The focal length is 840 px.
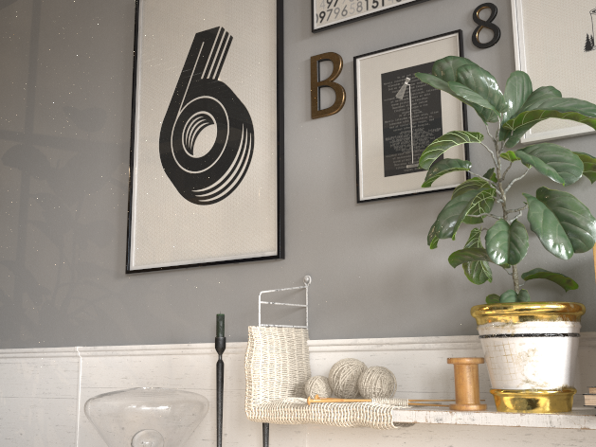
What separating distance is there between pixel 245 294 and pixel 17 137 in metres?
1.70

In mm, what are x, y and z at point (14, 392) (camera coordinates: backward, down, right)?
(-3872, 766, -1287)

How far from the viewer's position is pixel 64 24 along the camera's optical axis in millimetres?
4030

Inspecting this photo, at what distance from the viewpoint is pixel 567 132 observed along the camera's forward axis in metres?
2.44

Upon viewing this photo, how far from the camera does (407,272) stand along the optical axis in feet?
8.98

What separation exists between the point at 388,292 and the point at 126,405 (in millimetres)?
939

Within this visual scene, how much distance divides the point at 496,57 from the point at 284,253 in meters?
1.01

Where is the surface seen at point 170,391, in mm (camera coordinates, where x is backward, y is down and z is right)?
(-2929, 577, -440)

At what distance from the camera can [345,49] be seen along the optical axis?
3.00m

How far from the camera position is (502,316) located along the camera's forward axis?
7.14 ft

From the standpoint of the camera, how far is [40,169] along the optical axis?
3988 millimetres

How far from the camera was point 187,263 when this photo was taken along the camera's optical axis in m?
3.30

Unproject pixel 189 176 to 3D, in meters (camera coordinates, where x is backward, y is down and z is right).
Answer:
(-3.35, -0.19, -0.43)

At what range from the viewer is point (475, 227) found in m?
2.61

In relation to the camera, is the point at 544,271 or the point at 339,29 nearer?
the point at 544,271

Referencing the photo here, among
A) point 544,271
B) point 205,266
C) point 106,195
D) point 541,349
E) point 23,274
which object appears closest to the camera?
point 541,349

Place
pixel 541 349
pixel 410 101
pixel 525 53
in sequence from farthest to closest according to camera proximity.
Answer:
pixel 410 101
pixel 525 53
pixel 541 349

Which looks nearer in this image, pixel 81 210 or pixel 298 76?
pixel 298 76

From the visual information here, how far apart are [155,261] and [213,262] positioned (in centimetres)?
33

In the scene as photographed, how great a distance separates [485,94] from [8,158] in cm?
279

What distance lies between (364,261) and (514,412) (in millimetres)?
825

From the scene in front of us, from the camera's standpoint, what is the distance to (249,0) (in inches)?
129

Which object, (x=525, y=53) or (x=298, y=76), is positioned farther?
(x=298, y=76)
